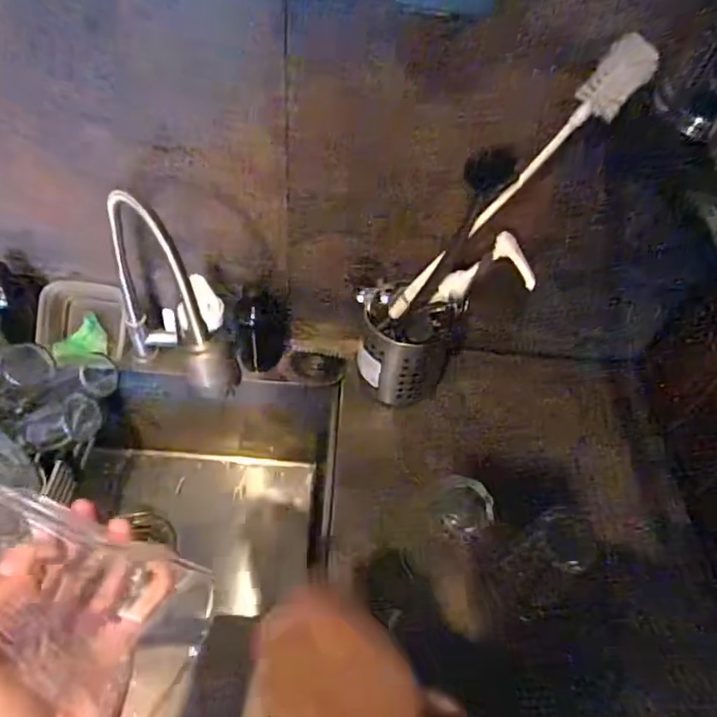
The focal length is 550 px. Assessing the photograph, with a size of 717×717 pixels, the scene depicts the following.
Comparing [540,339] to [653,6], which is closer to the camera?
[653,6]

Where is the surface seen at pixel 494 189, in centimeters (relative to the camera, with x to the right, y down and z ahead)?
(14.8, -18.4, 59.8)

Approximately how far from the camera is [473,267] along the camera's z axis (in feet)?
2.127

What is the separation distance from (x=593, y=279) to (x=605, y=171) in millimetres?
106

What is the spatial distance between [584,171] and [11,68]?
0.591 meters

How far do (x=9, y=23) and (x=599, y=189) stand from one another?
0.593 m

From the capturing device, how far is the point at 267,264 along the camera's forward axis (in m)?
0.697

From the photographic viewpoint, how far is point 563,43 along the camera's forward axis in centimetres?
50.8

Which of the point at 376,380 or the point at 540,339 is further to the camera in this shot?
the point at 376,380

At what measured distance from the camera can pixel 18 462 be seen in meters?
0.661

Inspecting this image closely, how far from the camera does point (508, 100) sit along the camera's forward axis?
0.554 m

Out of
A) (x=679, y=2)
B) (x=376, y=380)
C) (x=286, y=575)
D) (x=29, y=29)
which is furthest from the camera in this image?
(x=286, y=575)

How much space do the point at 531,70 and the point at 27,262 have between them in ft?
2.123

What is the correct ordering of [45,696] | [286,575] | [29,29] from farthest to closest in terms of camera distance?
1. [286,575]
2. [29,29]
3. [45,696]

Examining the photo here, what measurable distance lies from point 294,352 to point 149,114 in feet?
1.160

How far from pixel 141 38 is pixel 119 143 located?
4.69 inches

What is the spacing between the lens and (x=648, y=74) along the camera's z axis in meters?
0.484

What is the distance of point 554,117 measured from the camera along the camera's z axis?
545 mm

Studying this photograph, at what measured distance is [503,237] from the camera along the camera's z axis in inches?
24.25

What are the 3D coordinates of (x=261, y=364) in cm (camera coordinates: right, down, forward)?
(-14.4, 1.0, 81.0)

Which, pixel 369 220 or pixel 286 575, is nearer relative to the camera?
pixel 369 220

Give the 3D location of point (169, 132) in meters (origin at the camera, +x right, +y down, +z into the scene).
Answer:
(-0.202, -0.242, 0.585)

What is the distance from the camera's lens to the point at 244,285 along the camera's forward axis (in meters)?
0.714
